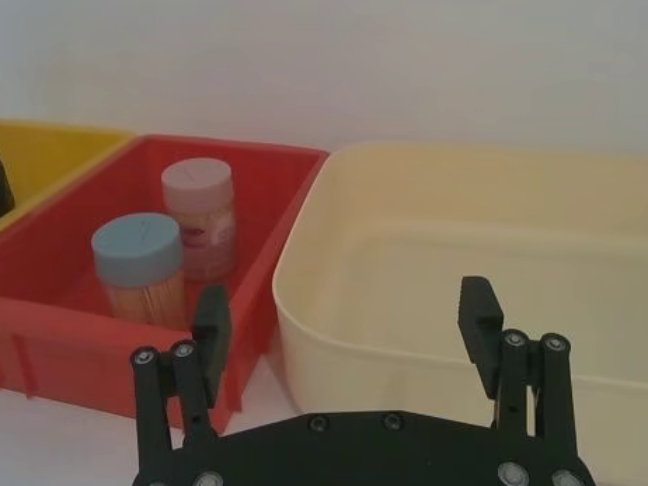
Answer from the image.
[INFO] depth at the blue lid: 304 millimetres
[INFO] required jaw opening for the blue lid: 46 millimetres
